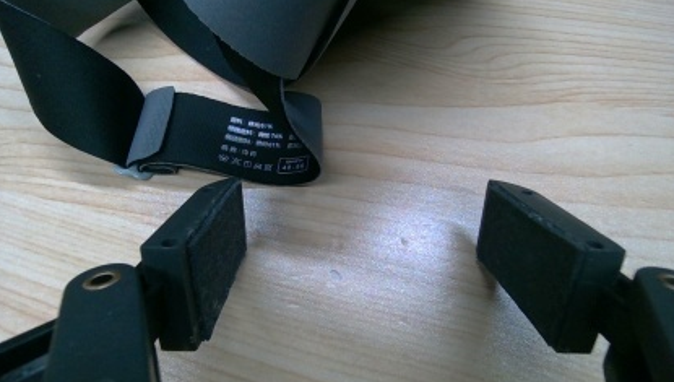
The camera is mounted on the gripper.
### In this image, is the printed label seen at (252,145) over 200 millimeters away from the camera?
nope

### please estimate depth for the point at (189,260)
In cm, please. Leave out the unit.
6.3

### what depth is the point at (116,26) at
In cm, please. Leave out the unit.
15.1

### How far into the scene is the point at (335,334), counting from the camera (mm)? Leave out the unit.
96

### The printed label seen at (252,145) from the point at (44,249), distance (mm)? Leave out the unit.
70

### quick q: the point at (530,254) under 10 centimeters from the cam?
yep

